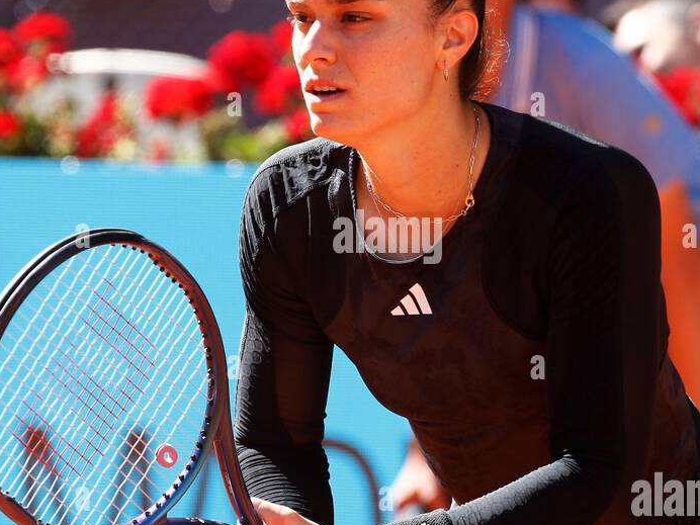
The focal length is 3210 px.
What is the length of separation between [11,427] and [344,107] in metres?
3.28

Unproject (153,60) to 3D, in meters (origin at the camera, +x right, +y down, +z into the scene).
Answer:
(-0.73, -0.75, 11.86)

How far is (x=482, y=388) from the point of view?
4.07 metres

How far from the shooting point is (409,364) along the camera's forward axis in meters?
4.08

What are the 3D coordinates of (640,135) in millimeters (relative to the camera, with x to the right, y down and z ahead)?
(559, -245, 6156)

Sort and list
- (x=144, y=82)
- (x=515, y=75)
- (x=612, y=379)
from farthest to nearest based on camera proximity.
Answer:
(x=144, y=82) → (x=515, y=75) → (x=612, y=379)

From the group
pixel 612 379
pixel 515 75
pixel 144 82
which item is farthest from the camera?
pixel 144 82

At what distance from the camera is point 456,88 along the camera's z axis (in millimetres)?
4227

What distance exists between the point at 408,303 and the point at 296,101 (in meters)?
4.40

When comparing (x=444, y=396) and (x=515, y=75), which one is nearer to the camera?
(x=444, y=396)

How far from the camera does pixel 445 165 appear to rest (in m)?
4.11

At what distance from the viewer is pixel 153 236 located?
775cm

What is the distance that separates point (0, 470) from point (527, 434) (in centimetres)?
290

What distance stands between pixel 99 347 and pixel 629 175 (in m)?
2.32

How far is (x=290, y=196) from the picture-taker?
4228 mm

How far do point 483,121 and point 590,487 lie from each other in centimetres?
61

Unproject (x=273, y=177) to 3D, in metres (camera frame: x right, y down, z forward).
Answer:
(-0.10, -0.11, 4.28)

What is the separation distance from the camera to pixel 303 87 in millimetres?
4042

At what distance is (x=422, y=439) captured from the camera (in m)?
4.35

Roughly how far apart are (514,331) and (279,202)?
0.41 m

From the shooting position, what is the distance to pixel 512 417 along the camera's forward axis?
4.13m

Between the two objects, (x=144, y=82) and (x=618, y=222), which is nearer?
(x=618, y=222)

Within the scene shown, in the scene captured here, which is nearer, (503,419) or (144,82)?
(503,419)
